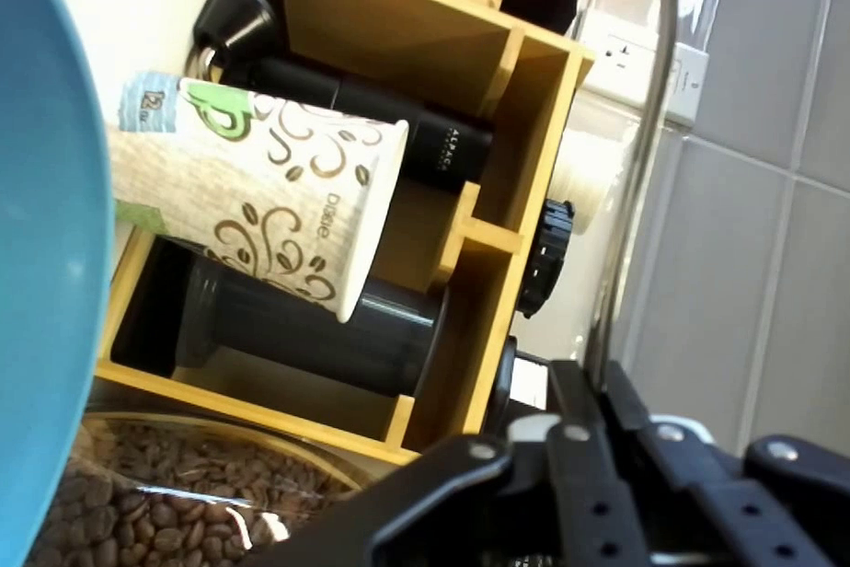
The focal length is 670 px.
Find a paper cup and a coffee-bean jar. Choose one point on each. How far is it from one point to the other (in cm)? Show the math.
Paper cup: at (255, 176), depth: about 24.6 cm
Coffee-bean jar: at (185, 489), depth: about 23.2 cm
Gap across the image: about 11.3 cm
Depth gap = 24.6 - 23.2 = 1.4 cm
Straight-line distance = sqrt(gap across the image^2 + depth gap^2) = sqrt(11.3^2 + 1.4^2) = 11.4 cm
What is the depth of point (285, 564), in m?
0.091
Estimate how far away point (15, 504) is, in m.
0.159
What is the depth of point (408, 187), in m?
0.434
